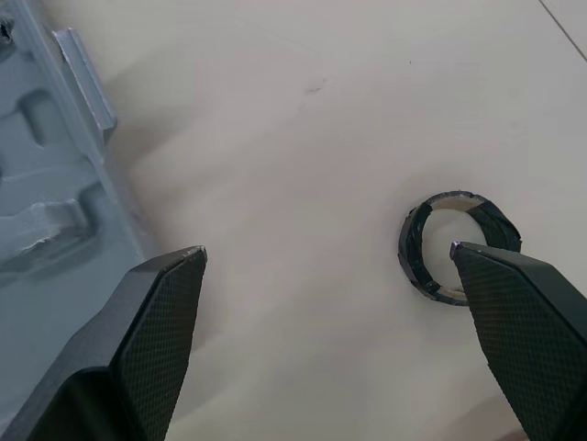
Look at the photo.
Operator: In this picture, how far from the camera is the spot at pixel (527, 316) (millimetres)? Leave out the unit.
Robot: 69
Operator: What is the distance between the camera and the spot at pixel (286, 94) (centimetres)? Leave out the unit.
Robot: 16.9
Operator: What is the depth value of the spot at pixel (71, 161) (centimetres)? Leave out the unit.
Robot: 14.8
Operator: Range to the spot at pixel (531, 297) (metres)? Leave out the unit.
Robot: 0.068
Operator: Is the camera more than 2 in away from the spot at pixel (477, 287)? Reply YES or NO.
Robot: YES
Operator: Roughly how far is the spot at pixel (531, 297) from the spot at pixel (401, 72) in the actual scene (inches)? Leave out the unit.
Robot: 5.3
